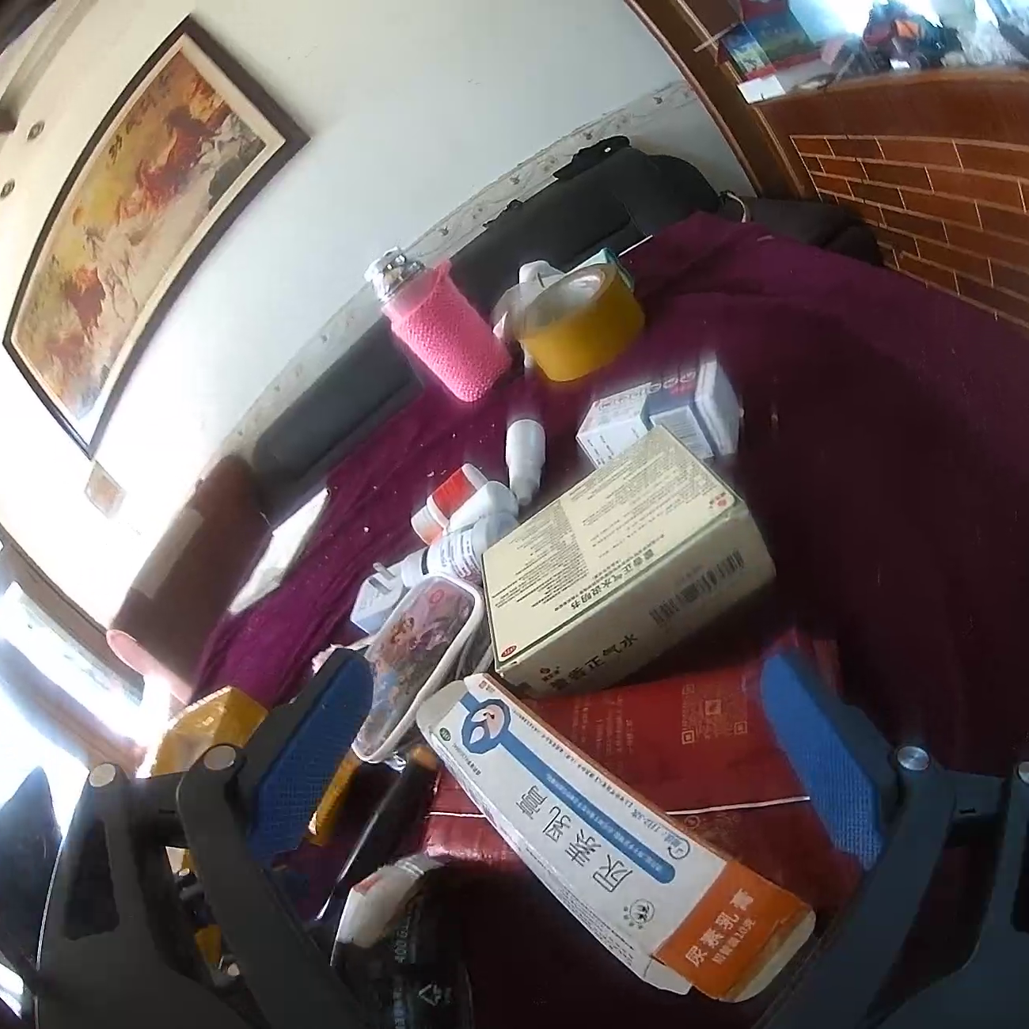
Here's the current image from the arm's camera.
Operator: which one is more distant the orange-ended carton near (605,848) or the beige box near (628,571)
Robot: the beige box
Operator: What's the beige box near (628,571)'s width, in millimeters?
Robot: 100 mm
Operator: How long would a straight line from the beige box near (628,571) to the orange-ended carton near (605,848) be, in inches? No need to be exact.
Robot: 3 in
